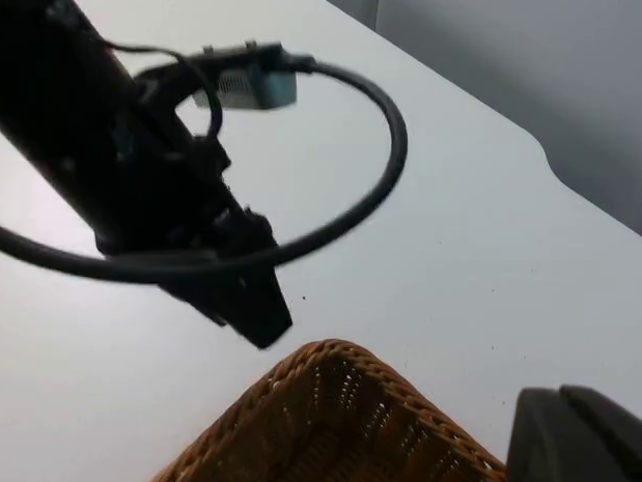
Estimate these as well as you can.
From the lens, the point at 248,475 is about 39 centimetres away.
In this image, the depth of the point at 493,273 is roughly 50 centimetres.
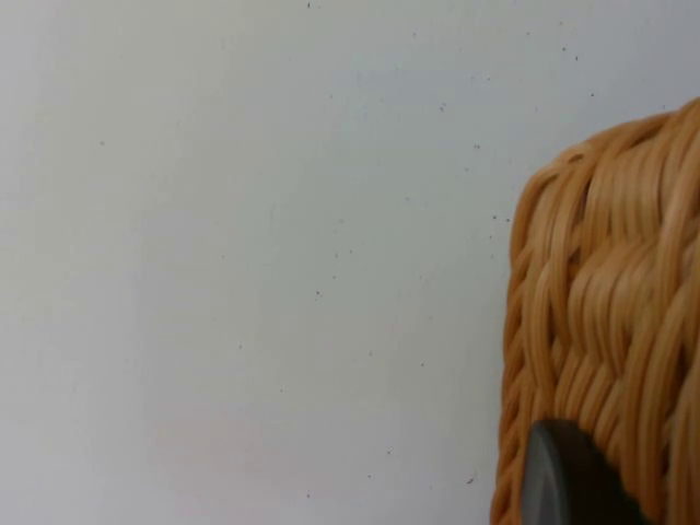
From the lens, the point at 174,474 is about 20 centimetres away.
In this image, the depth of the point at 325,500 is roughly 22 centimetres.
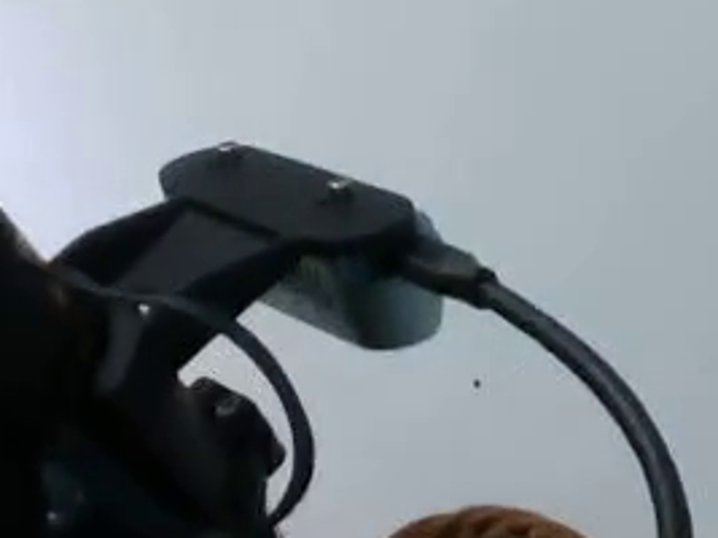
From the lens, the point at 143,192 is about 52 centimetres away.
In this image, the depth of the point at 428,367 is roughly 48 centimetres.
